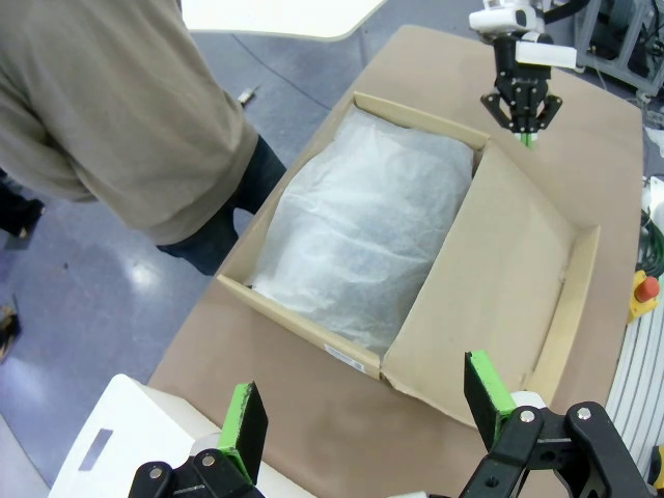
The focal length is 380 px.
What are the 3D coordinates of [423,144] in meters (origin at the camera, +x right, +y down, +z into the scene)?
(0.127, -0.153, 0.499)

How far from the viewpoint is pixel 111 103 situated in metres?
0.45

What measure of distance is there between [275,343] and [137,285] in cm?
150.5

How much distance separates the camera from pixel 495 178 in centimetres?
43.7

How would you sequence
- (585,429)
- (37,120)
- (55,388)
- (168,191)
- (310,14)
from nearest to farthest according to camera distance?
(585,429), (37,120), (168,191), (310,14), (55,388)

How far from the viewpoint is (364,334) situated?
41.3 cm

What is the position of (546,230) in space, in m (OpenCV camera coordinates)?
(0.301, -0.034, 0.472)

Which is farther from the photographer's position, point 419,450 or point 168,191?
point 168,191

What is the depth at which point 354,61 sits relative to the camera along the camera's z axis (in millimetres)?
2022

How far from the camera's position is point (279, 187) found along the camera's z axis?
0.48m

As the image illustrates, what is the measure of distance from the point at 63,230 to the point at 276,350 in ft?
7.29

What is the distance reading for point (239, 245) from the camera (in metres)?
0.45

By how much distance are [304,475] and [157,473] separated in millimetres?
414

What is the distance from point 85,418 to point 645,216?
2261 millimetres

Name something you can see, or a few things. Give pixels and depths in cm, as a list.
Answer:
- box (300,322): 38.2 cm

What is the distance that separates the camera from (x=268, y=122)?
1.90 meters

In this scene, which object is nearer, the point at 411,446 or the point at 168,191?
the point at 411,446

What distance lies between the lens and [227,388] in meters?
0.49
